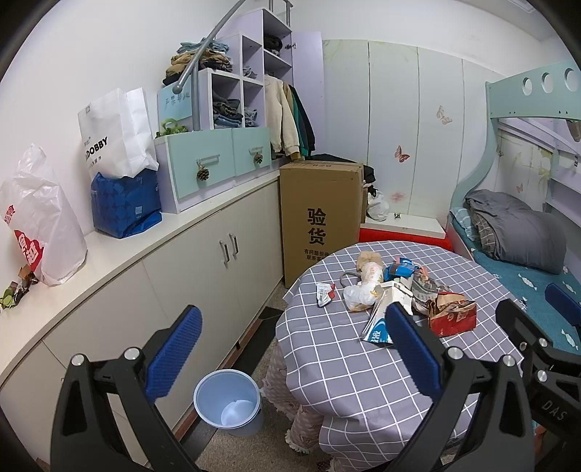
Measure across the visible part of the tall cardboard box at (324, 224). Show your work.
Actual span ≈ 46.1 cm
Edges: (281, 224), (360, 224)
Span in pixels = 360 - 281 = 79 px
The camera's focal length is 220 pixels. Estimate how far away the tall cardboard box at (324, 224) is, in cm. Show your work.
Distance = focal length * actual span / span in pixels = 220 * 46.1 / 79 = 128.4 cm
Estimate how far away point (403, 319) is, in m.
0.090
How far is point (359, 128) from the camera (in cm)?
154.9
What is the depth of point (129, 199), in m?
0.576
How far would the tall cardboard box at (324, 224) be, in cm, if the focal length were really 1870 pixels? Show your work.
Distance = focal length * actual span / span in pixels = 1870 * 46.1 / 79 = 1091.2 cm
